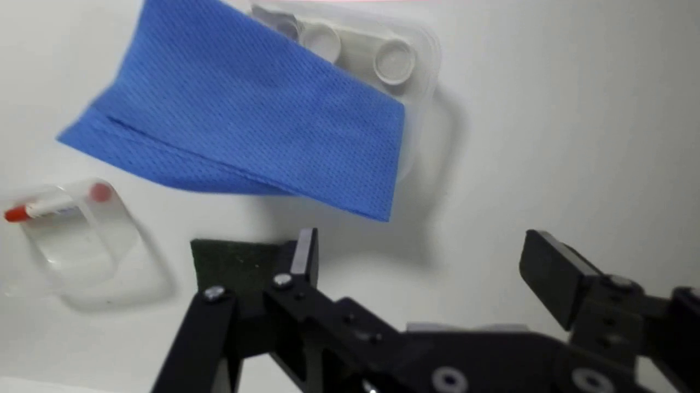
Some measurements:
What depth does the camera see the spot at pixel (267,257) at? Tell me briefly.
40.0 cm from the camera.
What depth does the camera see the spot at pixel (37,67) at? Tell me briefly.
36.3 cm from the camera.
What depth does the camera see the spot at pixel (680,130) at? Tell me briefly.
30.7 cm from the camera.
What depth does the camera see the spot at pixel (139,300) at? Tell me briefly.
46.8 cm from the camera.
